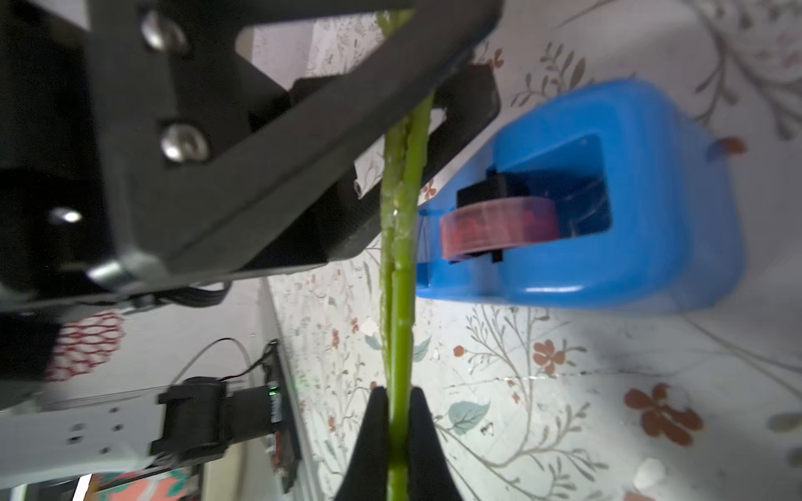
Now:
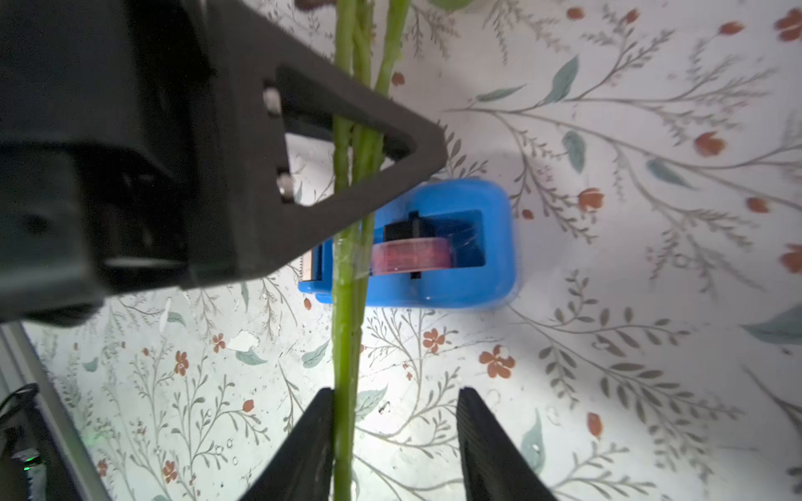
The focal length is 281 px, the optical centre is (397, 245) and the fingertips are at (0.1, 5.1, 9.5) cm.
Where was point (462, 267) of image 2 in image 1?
[569, 238]
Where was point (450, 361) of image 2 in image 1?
[574, 391]
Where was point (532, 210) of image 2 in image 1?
[743, 135]
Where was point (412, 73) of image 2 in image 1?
out of view
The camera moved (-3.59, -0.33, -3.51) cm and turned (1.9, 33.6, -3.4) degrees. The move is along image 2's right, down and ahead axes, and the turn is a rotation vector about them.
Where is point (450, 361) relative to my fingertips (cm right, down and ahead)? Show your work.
Same point in image 1: (574, 391)
Lens distortion: small
With the camera's turn undone = (574, 391) rotated by (-1.9, -33.6, 3.4) degrees = (384, 385)
Shift in x = 384 - 450 = -66 px
Pixels from centre = 384 - 397 = -13 px
Depth = (focal length * move right - pixels from centre * move ahead) / shift = (281 * (-3.59) - (-13) * (-3.51)) / (-66) = (-1008.79 - 45.63) / (-66) = -1054.42 / (-66) = 16.0 cm
Right of the camera: about 3.0 cm
Down from the camera: about 6.2 cm
From the fingertips = (right, down, depth) - fingertips = (3.0, 6.2, 16.0) - (0.1, 5.1, 9.5) = (2.9, 1.1, 6.5) cm
Between the fingers? no
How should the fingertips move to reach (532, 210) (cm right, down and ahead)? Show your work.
Same point in image 1: (743, 135)
Lens distortion: small
With the camera's turn undone = (743, 135) rotated by (-1.9, -33.6, 3.4) degrees = (487, 191)
Shift in x = 487 - 532 = -45 px
Pixels from centre = 487 - 397 = 90 px
Depth = (focal length * move right - pixels from centre * move ahead) / shift = (281 * (-3.59) - 90 * (-3.51)) / (-45) = (-1008.79 - (-315.9)) / (-45) = -692.89 / (-45) = 15.4 cm
Right of the camera = (x - centre x) * depth / focal length = (532 - 397) * 15.4 / 281 = 7.4 cm
Down from the camera = (y - centre y) * depth / focal length = (210 - 245) * 15.4 / 281 = -1.9 cm
From the fingertips = (right, down, depth) - fingertips = (7.4, -1.9, 15.4) - (0.1, 5.1, 9.5) = (7.3, -7.0, 5.9) cm
Between the fingers? no
